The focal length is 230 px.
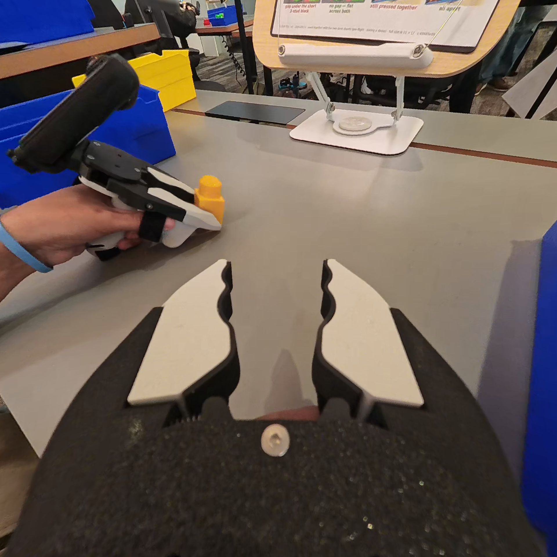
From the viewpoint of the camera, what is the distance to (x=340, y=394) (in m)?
0.07

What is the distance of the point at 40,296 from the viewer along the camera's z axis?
269 mm

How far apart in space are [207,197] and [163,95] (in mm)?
566

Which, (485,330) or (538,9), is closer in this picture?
(485,330)

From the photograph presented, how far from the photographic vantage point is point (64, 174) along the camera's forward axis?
0.37 m

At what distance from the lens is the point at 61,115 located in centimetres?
18.8

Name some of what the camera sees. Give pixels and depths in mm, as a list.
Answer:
- yellow bin (171,72): 618 mm
- orange block (211,197): 289 mm
- instruction board (376,33): 301 mm
- white stand (356,129): 443 mm
- blue bin (135,132): 404 mm
- grey table (346,211): 314 mm

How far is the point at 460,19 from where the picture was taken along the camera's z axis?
0.26 meters

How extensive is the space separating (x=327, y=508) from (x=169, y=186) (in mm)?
317

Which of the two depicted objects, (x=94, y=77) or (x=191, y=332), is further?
(x=94, y=77)

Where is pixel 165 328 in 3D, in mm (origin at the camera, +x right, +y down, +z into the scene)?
(-39, 17, 81)

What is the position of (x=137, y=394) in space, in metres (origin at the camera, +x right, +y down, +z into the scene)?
(-0.037, 0.030, 0.061)

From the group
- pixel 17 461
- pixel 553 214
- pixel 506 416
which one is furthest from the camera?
pixel 553 214

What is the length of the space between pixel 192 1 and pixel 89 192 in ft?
21.22

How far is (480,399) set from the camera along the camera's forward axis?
0.550 ft

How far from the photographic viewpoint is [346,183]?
0.35 meters

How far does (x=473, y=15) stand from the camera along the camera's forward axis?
25.7 cm

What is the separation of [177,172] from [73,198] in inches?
9.09
